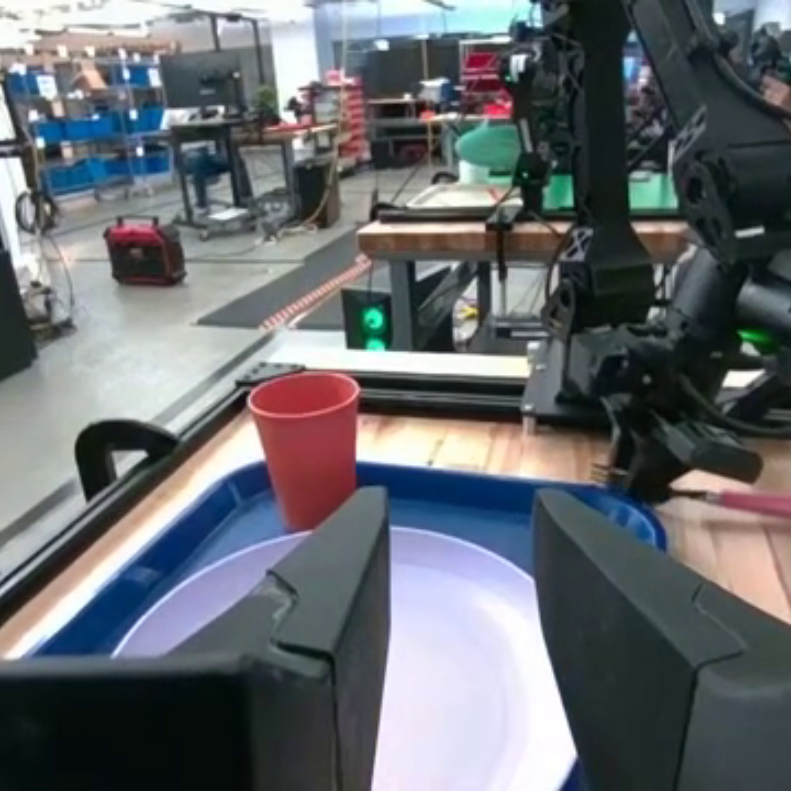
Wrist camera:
Input: How far sideways must you move the gripper to be aligned with the cup at <324, 471>? (Unit: inches) A rough figure will do.
Output: 3in left, approximately.
Input: up or down in the cam view to aim at the plate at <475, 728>
Output: Down, in the image.
Input: Given the gripper's current pointing direction, how far ahead of the fingertips is the cup at <324, 471>? (Unit: inches) A rough figure will do.
Output: Looks like 14in.
Input: Given the gripper's current pointing direction, how far ahead of the fingertips is the plate? (Unit: inches) A rough figure will do.
Output: Close to 7in.
